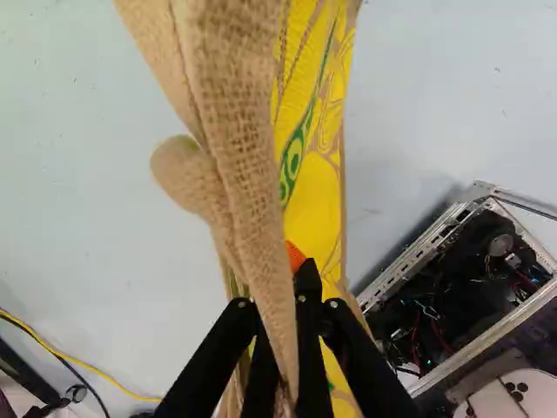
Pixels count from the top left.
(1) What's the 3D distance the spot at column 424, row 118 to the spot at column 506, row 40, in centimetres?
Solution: Approximately 21.7 centimeters
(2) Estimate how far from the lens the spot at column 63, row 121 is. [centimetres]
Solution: Approximately 47.2 centimeters
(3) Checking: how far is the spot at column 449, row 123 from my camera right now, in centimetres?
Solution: Approximately 47.7 centimeters
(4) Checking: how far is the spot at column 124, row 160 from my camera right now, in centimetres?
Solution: Approximately 50.7 centimeters
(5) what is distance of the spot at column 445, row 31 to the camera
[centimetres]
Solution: Approximately 41.1 centimeters
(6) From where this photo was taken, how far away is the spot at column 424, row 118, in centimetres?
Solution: Approximately 47.5 centimeters
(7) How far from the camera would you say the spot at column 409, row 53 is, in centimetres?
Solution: Approximately 42.7 centimeters
